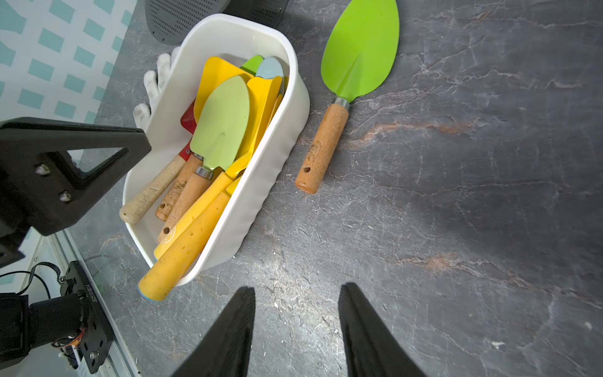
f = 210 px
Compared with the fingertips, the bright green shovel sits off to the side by 0.061 metres to the right.
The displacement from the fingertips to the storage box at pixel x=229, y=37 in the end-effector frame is 0.075 metres to the left, 0.117 metres up and 0.206 metres forward.
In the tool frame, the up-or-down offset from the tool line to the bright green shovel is 0.105 metres up.
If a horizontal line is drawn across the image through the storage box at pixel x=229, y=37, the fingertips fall below it.
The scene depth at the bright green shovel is 0.208 metres.
